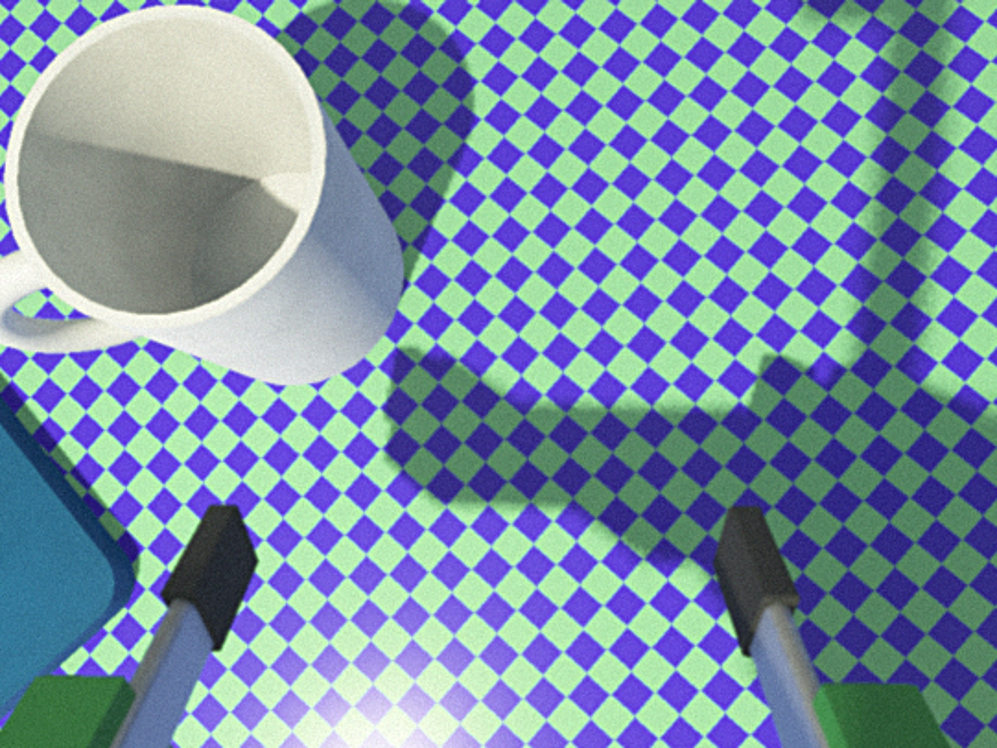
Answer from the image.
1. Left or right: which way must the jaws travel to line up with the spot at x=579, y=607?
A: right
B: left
A
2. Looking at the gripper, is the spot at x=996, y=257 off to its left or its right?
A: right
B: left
A
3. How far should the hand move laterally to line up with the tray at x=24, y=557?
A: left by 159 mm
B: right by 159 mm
A
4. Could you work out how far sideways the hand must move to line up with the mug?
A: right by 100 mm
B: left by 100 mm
B
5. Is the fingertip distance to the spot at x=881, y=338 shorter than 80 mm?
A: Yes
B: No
B
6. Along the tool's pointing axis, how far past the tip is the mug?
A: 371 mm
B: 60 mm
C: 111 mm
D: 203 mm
C
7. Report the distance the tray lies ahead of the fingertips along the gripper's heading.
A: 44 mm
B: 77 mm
A
